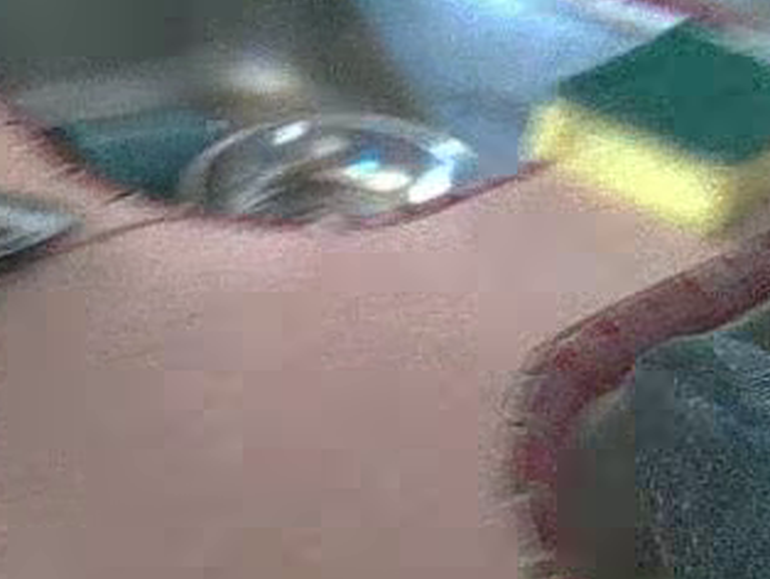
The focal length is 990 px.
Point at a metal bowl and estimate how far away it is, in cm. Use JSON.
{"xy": [327, 165], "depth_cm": 49.8}
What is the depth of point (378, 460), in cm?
21.5
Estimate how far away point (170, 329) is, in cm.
24.9
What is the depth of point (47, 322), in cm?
24.9
